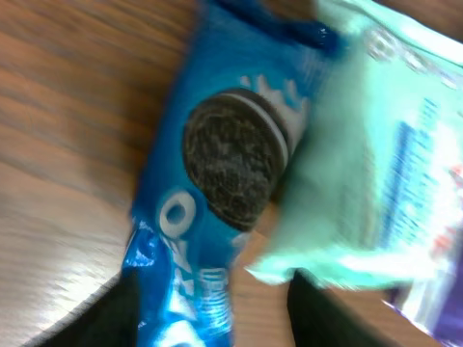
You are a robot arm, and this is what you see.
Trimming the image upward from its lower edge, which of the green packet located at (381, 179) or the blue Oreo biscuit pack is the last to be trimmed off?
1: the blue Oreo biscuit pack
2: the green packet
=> 1: the blue Oreo biscuit pack
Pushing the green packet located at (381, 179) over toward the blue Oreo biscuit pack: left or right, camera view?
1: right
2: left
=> 2: left
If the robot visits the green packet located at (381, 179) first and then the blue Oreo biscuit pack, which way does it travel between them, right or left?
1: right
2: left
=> 2: left
